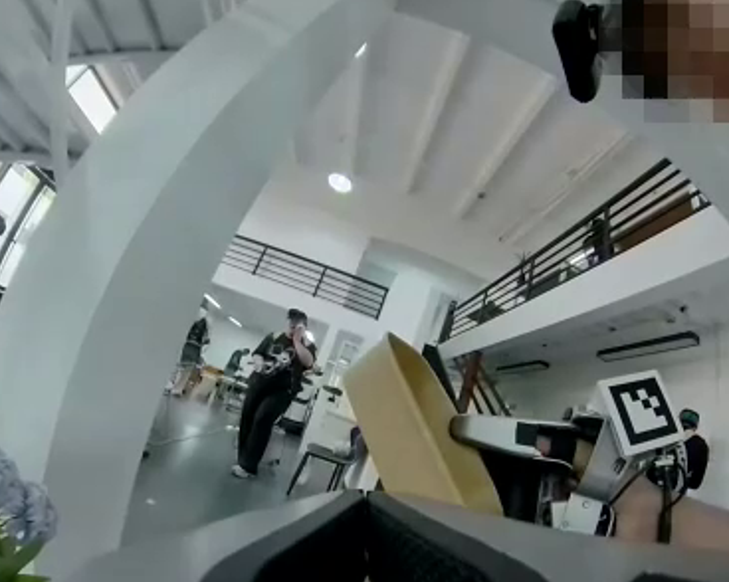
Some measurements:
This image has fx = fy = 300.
I need to know: is the spot at pixel (226, 503) over 1 m from the camera?
A: No
B: Yes
B
Which is farther out, the spot at pixel (96, 416) or the spot at pixel (288, 379)?
A: the spot at pixel (96, 416)
B: the spot at pixel (288, 379)
B
Estimate depth: the spot at pixel (525, 193).
A: 5.73 m
B: 11.90 m
C: 2.75 m
D: 24.74 m
A
which one is more distant the spot at pixel (613, 179) or the spot at pixel (595, 264)
A: the spot at pixel (595, 264)
B: the spot at pixel (613, 179)
B
what depth is the spot at pixel (416, 92) at
A: 9.96 m
B: 4.89 m
C: 2.40 m
D: 20.27 m
B
How much distance lies between the spot at pixel (595, 264) and the spot at pixel (525, 193), point to point?
A: 3.48 m
B: 4.97 m
A
